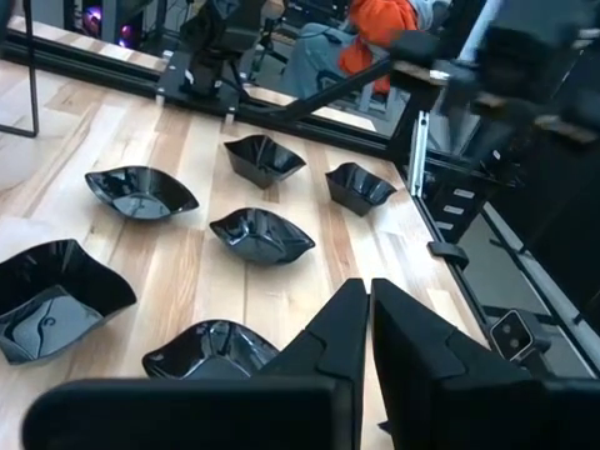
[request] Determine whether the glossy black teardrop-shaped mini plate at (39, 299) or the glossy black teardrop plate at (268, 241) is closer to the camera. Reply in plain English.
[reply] The glossy black teardrop-shaped mini plate is closest.
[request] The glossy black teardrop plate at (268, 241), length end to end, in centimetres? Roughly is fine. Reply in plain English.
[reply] Best guess, 9 centimeters.
